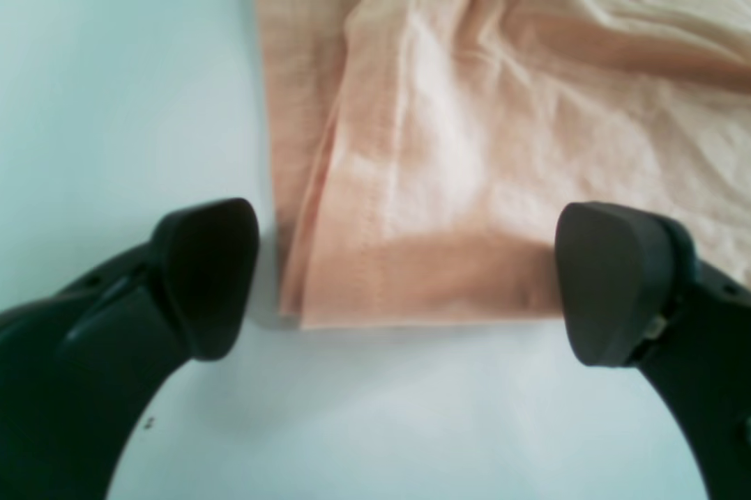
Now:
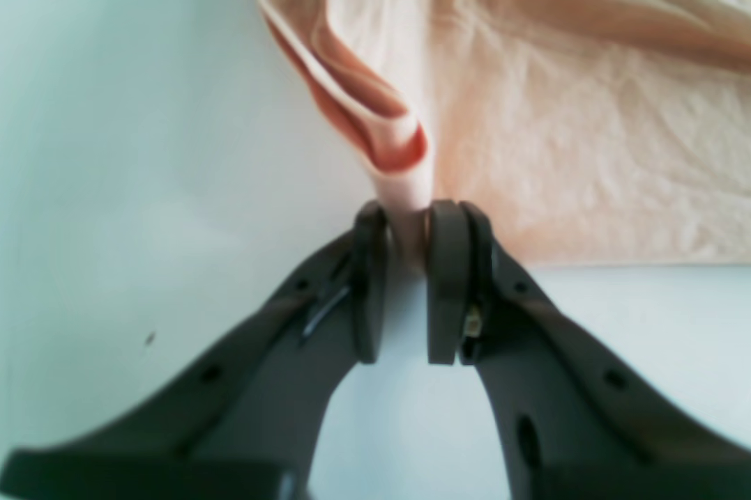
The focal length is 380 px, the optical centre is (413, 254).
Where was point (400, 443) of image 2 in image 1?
out of view
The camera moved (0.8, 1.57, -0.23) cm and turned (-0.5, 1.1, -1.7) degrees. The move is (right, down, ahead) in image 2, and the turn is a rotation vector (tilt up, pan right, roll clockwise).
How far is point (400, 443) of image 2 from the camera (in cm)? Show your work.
Match in image 1: out of view, so can't triangulate
Depth ~ 10.8 cm
